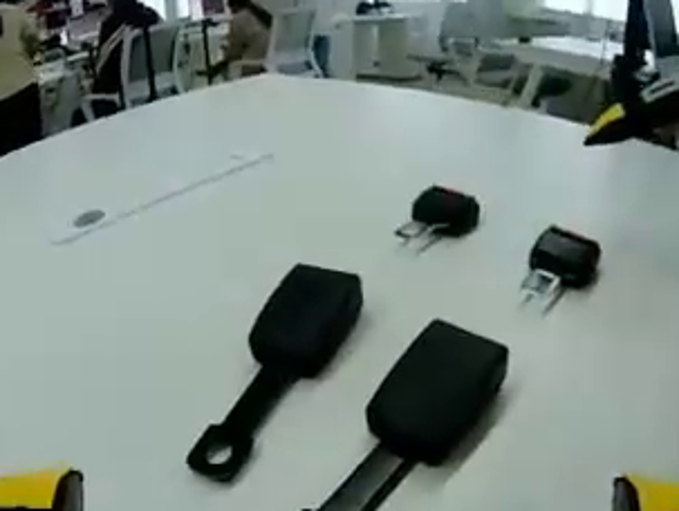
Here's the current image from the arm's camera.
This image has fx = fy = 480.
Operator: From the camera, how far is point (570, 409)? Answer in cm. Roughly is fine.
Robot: 24 cm
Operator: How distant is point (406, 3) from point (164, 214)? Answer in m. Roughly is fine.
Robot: 4.64 m
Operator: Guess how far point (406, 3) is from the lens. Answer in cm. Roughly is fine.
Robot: 430 cm
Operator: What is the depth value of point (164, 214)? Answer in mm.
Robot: 493 mm
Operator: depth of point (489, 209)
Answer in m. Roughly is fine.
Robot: 0.45 m
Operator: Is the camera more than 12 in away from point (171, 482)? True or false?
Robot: false
